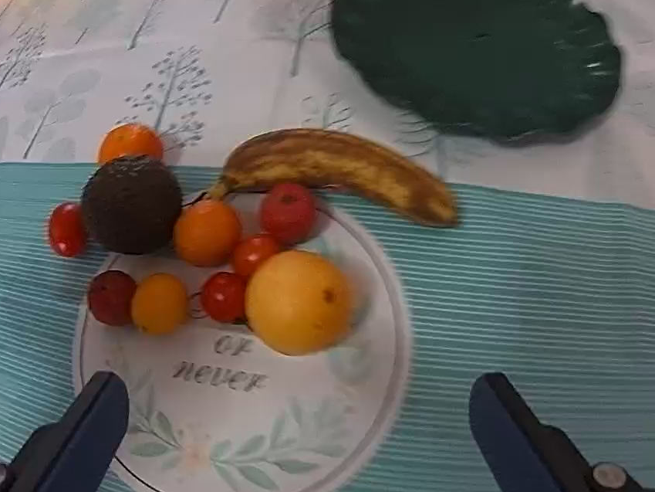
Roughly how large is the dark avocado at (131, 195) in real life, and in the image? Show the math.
Physical span ≈ 5.7 cm
Opposite edges: (131, 156), (131, 253)
Span in pixels = 253 - 156 = 97 px
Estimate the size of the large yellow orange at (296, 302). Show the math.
Physical span ≈ 5.3 cm
Opposite edges: (245, 302), (352, 302)
Span in pixels = 352 - 245 = 107 px
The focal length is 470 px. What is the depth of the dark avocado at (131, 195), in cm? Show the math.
Distance from the camera = focal length · physical span / span in pixels = 470 · 5.7 / 97 = 27.6 cm
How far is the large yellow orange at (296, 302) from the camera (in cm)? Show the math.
Distance from the camera = focal length · physical span / span in pixels = 470 · 5.3 / 107 = 23.3 cm
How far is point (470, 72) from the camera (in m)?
0.321
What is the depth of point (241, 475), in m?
0.228
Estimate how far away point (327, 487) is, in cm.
22.0
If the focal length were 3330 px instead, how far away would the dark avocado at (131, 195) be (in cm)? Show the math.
Distance from the camera = focal length · physical span / span in pixels = 3330 · 5.7 / 97 = 195.7 cm
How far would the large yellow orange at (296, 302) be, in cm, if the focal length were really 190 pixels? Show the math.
Distance from the camera = focal length · physical span / span in pixels = 190 · 5.3 / 107 = 9.4 cm
